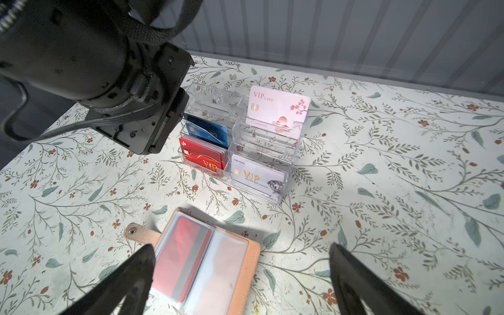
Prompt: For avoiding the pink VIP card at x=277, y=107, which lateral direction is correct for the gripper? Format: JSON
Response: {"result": "left"}

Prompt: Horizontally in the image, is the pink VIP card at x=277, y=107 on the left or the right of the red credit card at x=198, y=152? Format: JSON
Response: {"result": "right"}

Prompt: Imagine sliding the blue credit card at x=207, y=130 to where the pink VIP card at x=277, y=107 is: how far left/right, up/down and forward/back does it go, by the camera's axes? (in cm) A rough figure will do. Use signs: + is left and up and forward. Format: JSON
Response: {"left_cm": -11, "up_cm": 3, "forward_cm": -4}

